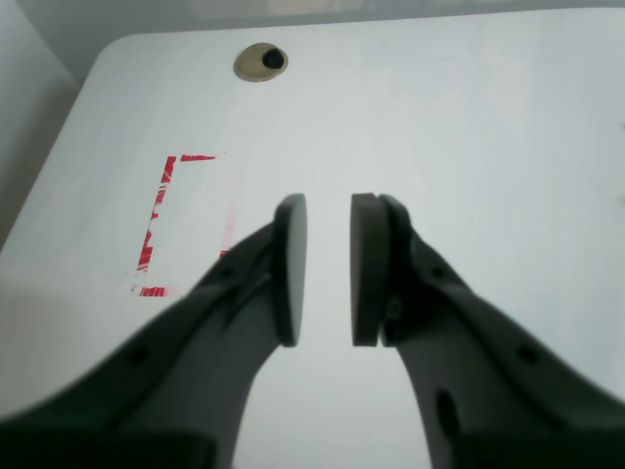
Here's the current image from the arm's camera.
which is deeper pixel (450, 112) or pixel (107, 110)
Format: JSON -> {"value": "pixel (107, 110)"}
Pixel (331, 387) nearer to the lens than pixel (441, 334)? Format: JSON -> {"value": false}
Quick one: depth of pixel (256, 70), in meters? Round it. Format: JSON -> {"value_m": 0.45}
What's the camera's distance to pixel (153, 145), in meters? Round it. Format: JSON -> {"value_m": 0.41}
What's the depth to pixel (401, 99), in meters? Round it. Format: JSON -> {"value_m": 0.39}
